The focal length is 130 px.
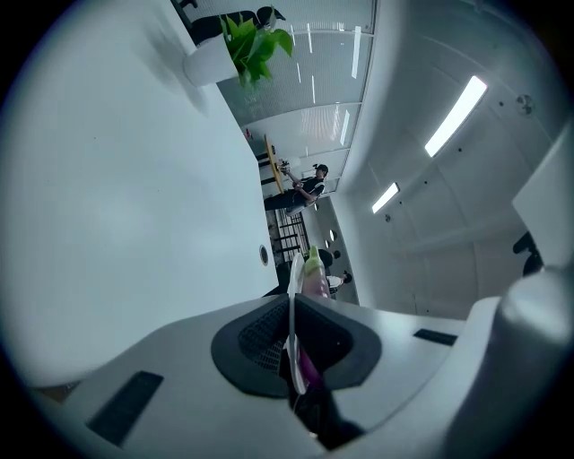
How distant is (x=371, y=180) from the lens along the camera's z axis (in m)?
3.269

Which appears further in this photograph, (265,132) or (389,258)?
(389,258)

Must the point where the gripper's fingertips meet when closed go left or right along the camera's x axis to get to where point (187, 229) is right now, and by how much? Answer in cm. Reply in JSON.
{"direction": "left", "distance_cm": 13.9}

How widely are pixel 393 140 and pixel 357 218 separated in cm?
251.8

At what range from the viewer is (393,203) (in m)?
3.236

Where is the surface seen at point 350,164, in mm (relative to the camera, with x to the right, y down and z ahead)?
(1612, -1691, 3166)

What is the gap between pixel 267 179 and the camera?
6.960ft

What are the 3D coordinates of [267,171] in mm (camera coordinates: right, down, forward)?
(-446, -1243, 2779)

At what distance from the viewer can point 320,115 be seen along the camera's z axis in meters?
1.802

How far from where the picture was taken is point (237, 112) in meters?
1.494

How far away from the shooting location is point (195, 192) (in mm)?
179

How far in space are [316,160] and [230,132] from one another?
2.928m

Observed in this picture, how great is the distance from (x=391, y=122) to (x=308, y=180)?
2218mm

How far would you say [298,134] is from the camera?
211.4cm

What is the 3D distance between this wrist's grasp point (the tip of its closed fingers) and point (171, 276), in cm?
13.1

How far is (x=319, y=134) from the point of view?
218.1 cm

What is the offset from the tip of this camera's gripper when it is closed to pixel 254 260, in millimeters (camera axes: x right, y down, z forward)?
(-98, 29, 235)

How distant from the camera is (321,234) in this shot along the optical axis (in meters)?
4.409

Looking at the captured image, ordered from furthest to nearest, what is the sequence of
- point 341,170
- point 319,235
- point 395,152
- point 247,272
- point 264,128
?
point 319,235
point 341,170
point 395,152
point 264,128
point 247,272

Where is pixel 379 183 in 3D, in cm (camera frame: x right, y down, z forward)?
(234.7, -117.9, 300.4)

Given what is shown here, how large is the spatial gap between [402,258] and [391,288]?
1.056 metres

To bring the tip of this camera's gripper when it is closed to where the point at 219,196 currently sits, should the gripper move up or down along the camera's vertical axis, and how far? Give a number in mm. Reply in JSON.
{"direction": "up", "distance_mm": 118}

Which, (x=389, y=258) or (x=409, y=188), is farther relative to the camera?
(x=389, y=258)

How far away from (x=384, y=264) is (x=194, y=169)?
15.661ft

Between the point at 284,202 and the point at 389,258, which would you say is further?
the point at 389,258

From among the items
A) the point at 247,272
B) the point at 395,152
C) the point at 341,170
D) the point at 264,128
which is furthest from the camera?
the point at 341,170

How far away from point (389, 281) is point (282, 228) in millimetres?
3851
